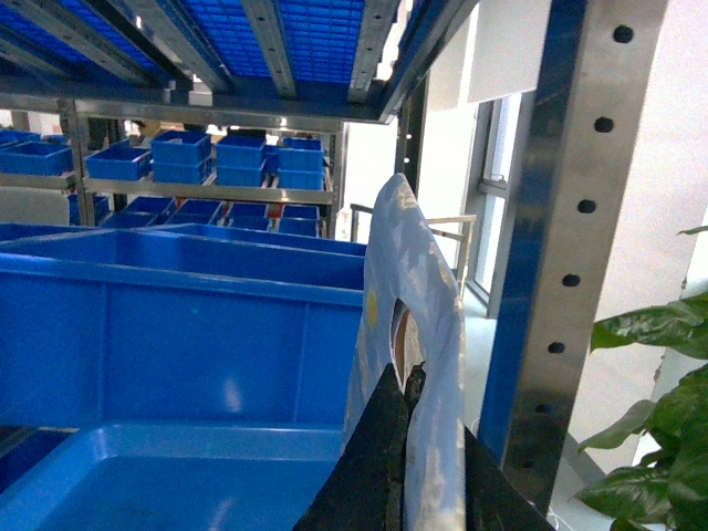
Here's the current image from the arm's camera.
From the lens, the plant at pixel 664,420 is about 0.914 metres away.
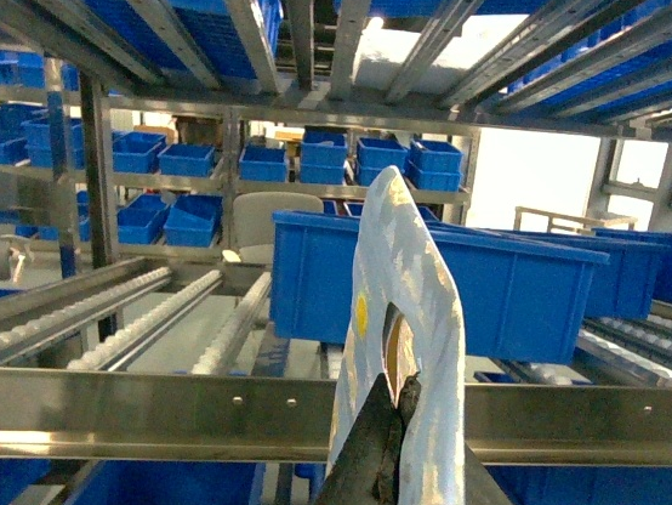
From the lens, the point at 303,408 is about 0.528 metres away.
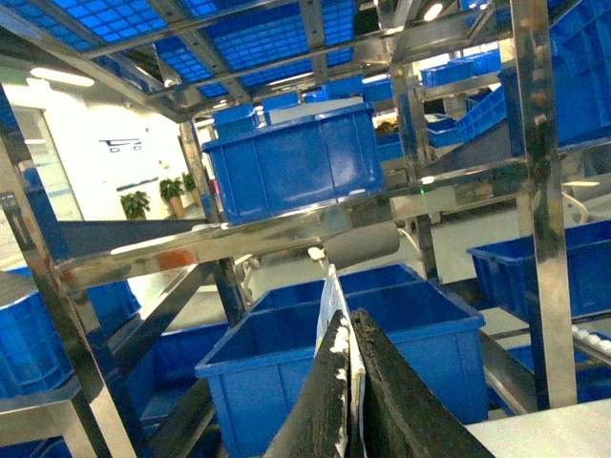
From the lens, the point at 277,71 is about 0.984 metres away.
